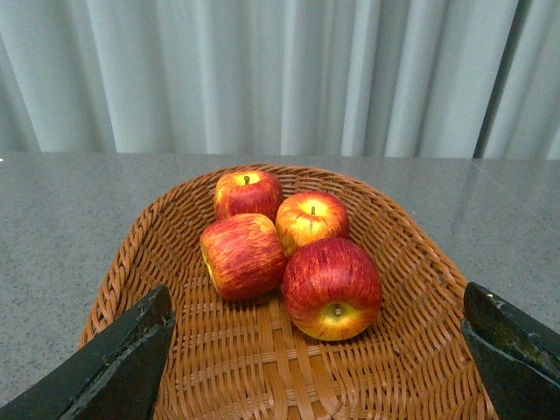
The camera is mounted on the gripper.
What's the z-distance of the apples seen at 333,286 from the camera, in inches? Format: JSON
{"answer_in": 8.7}
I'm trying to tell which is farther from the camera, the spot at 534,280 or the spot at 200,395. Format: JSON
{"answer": "spot at 534,280"}
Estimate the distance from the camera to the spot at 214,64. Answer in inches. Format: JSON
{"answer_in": 21.9}
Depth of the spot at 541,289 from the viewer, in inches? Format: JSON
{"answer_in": 12.7}
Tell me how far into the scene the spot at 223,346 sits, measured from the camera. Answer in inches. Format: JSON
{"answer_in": 9.9}
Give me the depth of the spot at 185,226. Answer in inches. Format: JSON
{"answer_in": 13.7}
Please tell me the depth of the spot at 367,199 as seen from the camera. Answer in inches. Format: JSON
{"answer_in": 13.7}
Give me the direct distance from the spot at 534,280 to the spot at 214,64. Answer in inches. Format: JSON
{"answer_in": 20.3}
